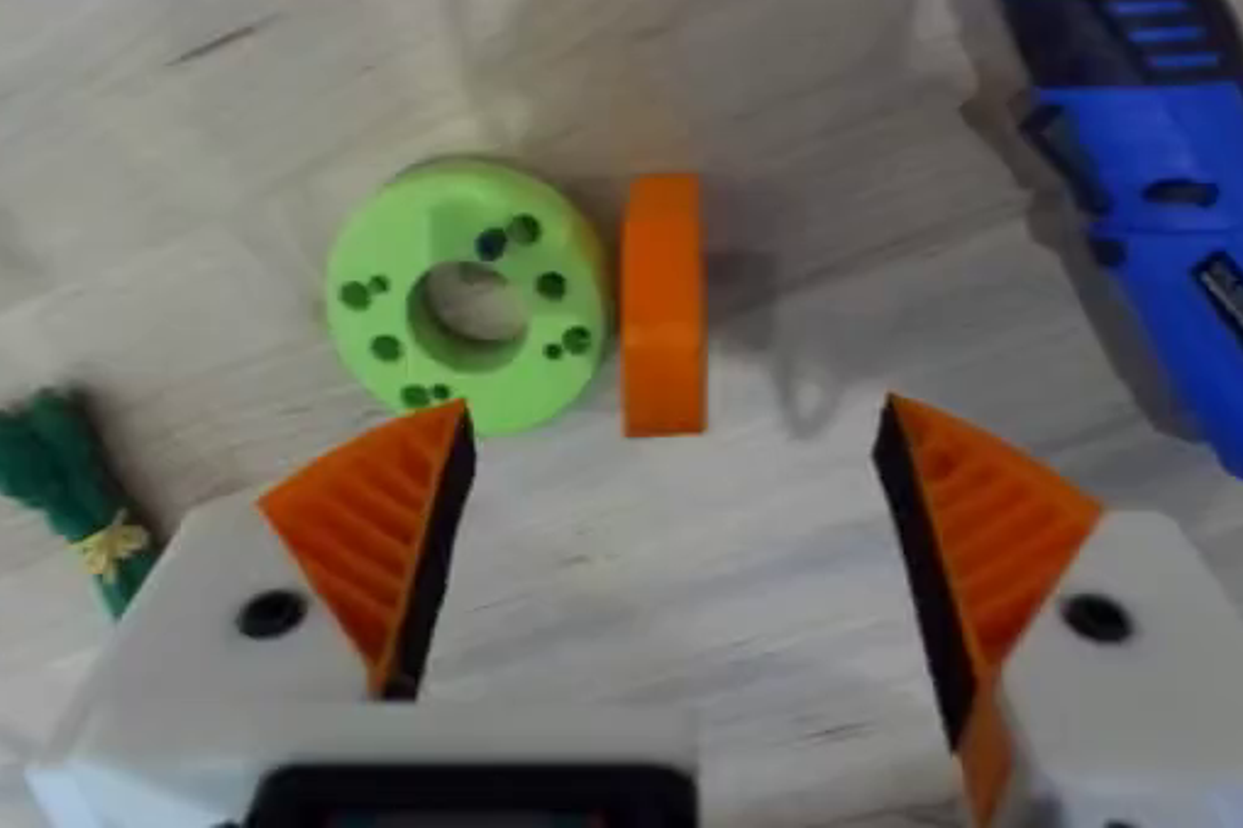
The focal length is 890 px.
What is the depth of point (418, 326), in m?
0.283
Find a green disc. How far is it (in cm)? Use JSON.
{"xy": [462, 213], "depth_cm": 25.9}
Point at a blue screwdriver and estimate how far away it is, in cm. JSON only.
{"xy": [1146, 123], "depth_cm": 22.4}
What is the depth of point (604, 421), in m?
0.314
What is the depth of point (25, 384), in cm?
31.8
